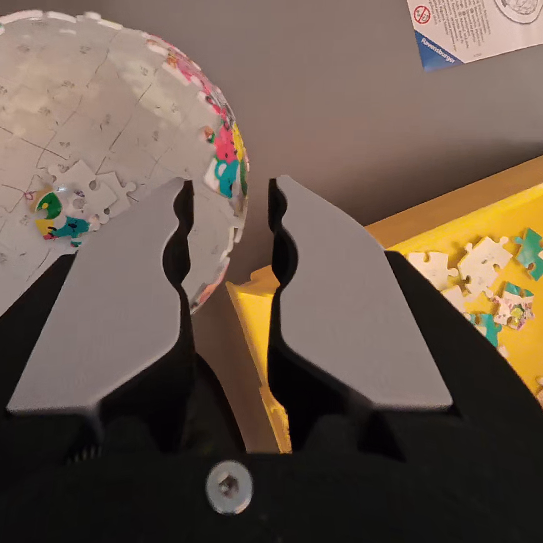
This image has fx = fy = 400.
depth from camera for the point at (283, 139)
240 millimeters
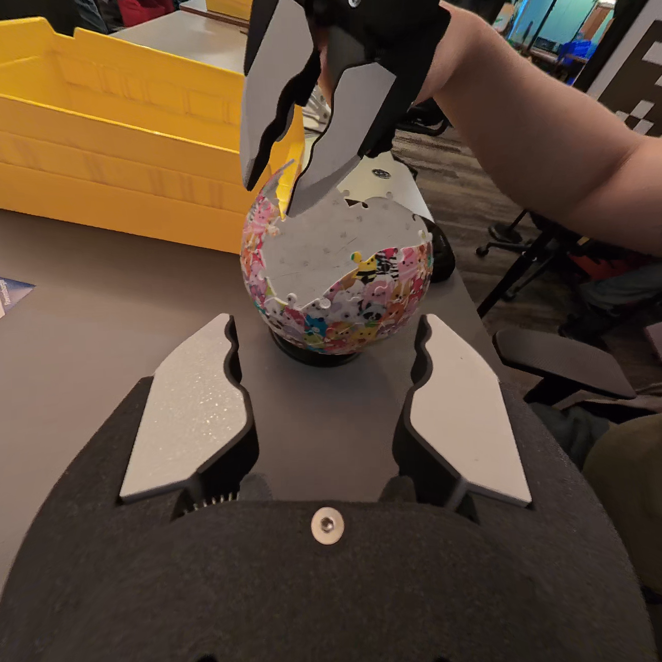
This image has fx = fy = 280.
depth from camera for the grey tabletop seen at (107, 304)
219 millimeters
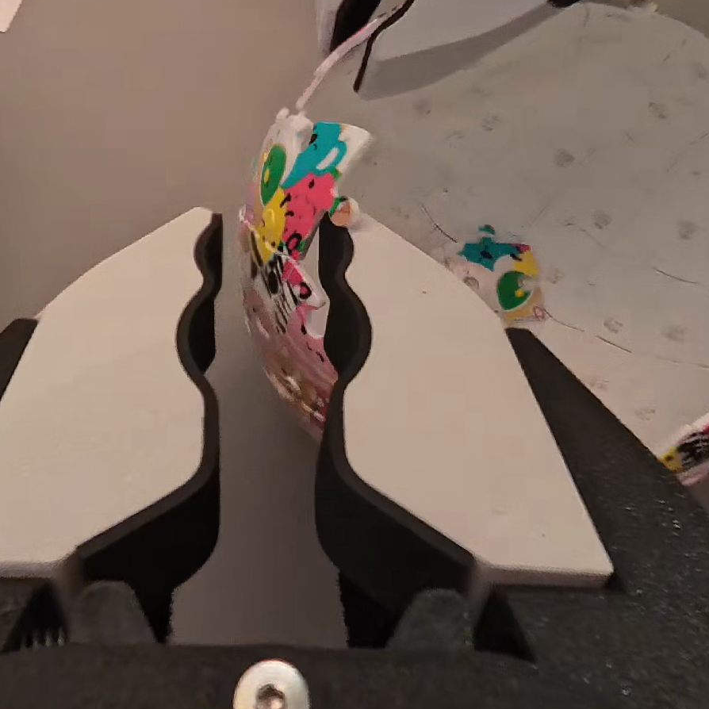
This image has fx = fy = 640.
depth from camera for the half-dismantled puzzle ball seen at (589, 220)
188 millimeters
